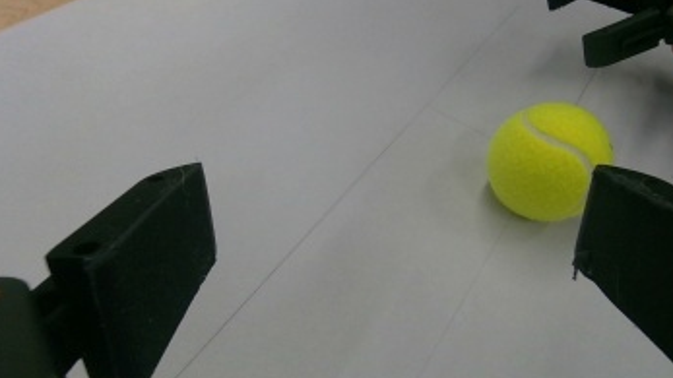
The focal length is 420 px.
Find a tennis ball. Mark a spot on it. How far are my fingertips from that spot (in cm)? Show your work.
Where the fingertips would meet: pixel (387, 202), depth ≈ 10.8 cm
Tennis ball: pixel (549, 148), depth ≈ 21.2 cm
Forward = object depth - fingertip depth = 21.2 - 10.8 = 10.4 cm
Right of the fingertips ≈ 8.7 cm
Down from the fingertips ≈ -3.2 cm
Distance = sqrt(forward^2 + right^2 + down^2) = sqrt(10.4^2 + 8.7^2 + (-3.2)^2) = 13.9 cm
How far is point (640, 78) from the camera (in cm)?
35.9
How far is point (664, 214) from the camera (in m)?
0.074
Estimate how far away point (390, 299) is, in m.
0.222
